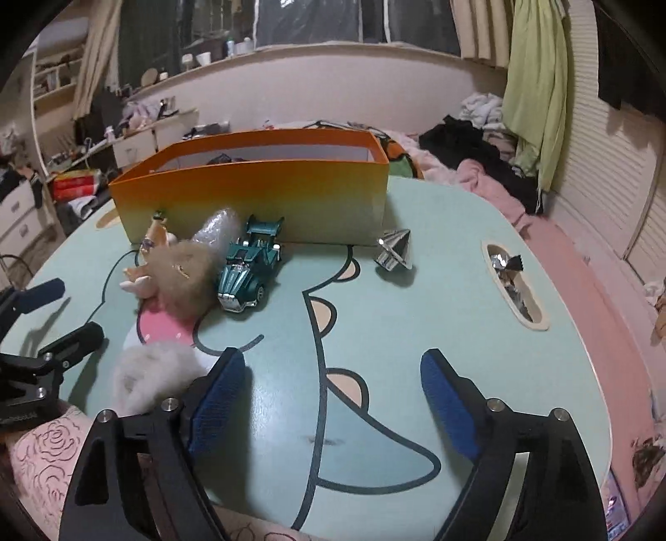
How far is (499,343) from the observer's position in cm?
13.2

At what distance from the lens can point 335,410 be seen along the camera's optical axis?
0.348ft

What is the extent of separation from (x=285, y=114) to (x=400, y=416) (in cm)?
151.0

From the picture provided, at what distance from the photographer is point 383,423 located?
101 mm

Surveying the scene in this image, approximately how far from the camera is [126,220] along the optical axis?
0.175m

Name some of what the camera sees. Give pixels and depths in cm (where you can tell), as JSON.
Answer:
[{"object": "orange box", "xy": [257, 196], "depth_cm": 16.4}, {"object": "brown fur ball", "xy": [183, 270], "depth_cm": 12.6}, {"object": "teal toy car", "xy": [249, 265], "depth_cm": 14.5}, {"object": "grey fur ball", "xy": [154, 375]}, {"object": "silver cone", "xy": [393, 249], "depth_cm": 16.5}, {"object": "mint cartoon table", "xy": [416, 308], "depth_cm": 15.2}]

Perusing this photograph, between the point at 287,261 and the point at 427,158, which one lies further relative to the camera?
the point at 427,158

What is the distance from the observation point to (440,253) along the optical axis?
0.638 ft

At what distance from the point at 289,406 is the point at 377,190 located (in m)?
0.140

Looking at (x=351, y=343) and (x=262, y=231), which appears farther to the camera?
(x=262, y=231)

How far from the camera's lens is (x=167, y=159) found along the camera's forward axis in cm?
23.5

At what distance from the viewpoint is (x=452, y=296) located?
0.160 meters

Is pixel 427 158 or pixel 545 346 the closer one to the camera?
pixel 545 346

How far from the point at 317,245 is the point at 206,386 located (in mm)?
138

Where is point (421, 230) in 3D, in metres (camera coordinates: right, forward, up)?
(0.080, 0.218, 0.047)

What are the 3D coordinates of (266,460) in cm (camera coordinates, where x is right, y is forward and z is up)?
(-2.8, 8.7, -7.5)

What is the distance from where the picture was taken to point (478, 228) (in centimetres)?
23.0

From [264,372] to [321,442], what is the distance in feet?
0.146
